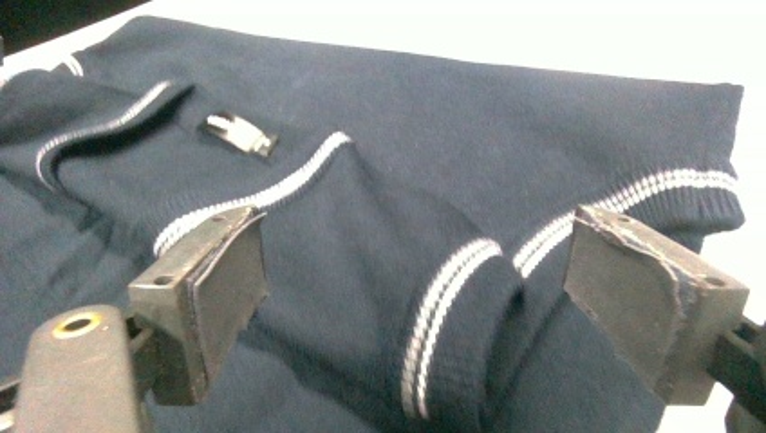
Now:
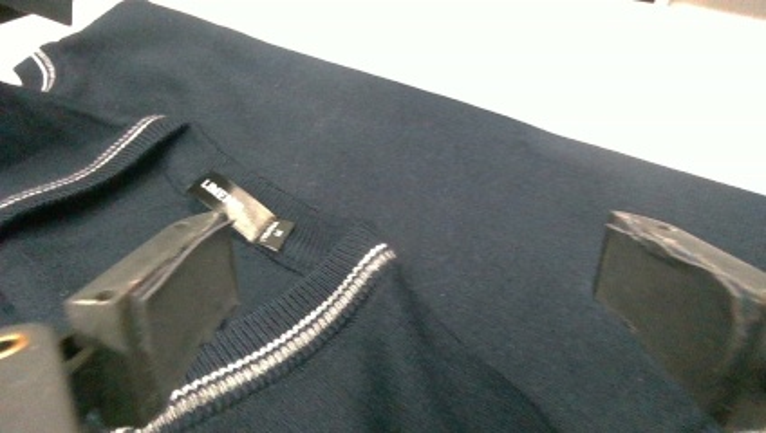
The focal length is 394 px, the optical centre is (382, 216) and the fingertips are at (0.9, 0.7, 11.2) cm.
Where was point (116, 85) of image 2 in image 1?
[132, 73]
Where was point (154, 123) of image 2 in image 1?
[167, 87]
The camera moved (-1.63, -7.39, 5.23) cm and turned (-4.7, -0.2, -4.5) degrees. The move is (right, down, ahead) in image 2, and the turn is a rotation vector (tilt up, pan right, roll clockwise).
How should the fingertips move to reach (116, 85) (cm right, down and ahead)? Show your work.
Same point in image 1: (132, 73)
Lens distortion: small
Corrected for the turn = (132, 73) rotated by (4.7, 0.2, 4.5) degrees = (139, 15)
Parallax in y = 15 - 85 = -70 px
Pixels from centre = 15 - 216 = -201 px
Depth = (focal length * move down - pixels from centre * move ahead) / parallax = (394 * (-7.39) - (-201) * 5.23) / (-70) = (-2911.66 - (-1051.23)) / (-70) = -1860.43 / (-70) = 26.6 cm
Right of the camera ~ -18.1 cm
Down from the camera ~ -8.9 cm
From the fingertips = (right, down, depth) - fingertips = (-18.1, -8.9, 26.6) - (0.9, 0.7, 11.2) = (-19.0, -9.6, 15.4) cm
If I closed now, would that point be between the fingertips? no
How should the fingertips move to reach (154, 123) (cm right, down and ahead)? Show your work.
Same point in image 1: (167, 87)
Lens distortion: small
Corrected for the turn = (167, 87) rotated by (4.7, 0.2, 4.5) degrees = (174, 33)
Parallax in y = 33 - 123 = -90 px
Pixels from centre = 33 - 216 = -183 px
Depth = (focal length * move down - pixels from centre * move ahead) / parallax = (394 * (-7.39) - (-183) * 5.23) / (-90) = (-2911.66 - (-957.09)) / (-90) = -1954.57 / (-90) = 21.7 cm
Right of the camera ~ -12.7 cm
Down from the camera ~ -5.2 cm
From the fingertips = (right, down, depth) - fingertips = (-12.7, -5.2, 21.7) - (0.9, 0.7, 11.2) = (-13.6, -5.9, 10.5) cm
If I closed now, would that point be between the fingertips? no
